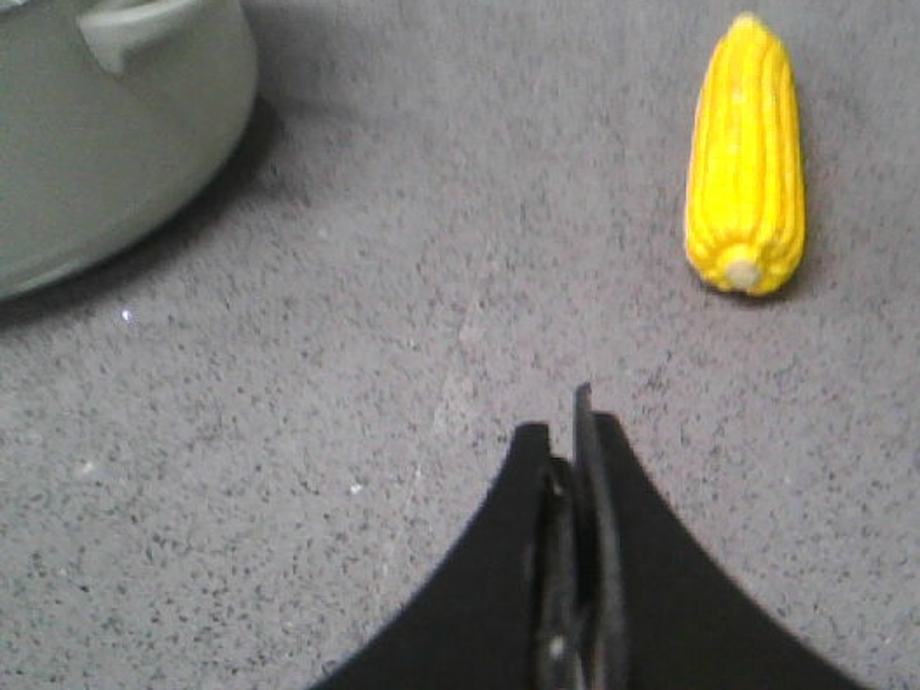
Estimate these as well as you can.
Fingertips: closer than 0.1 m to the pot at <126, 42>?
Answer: No
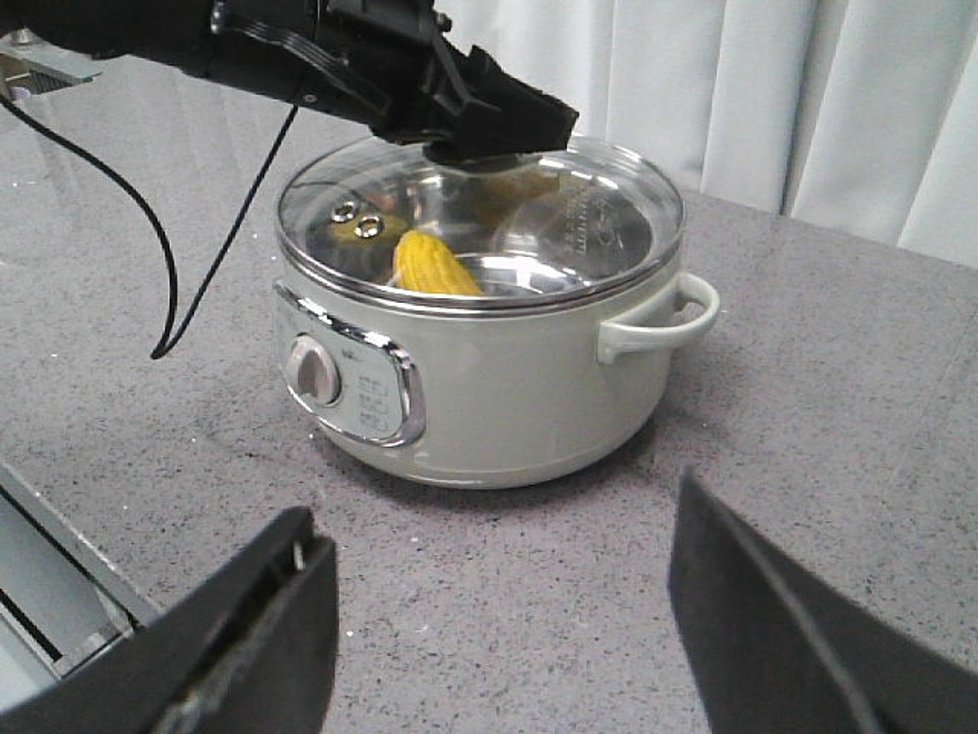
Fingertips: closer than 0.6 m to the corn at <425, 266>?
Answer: Yes
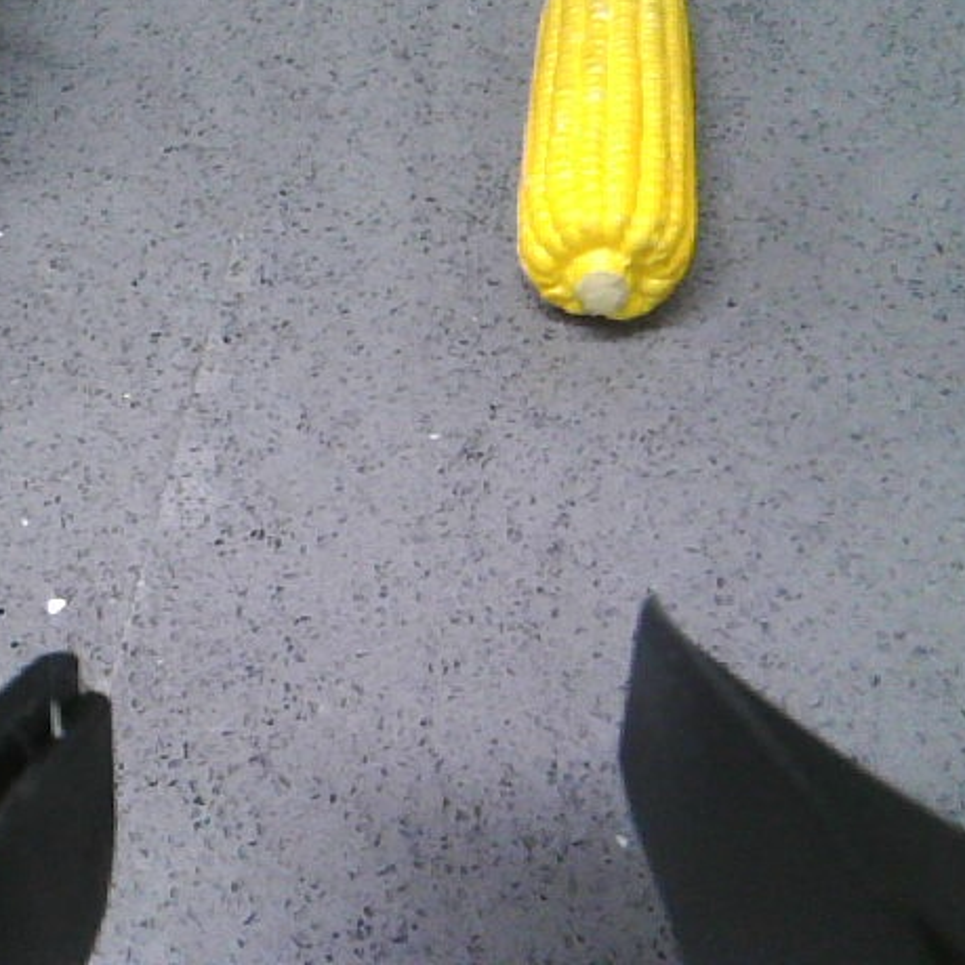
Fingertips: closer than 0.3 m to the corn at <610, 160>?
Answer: Yes
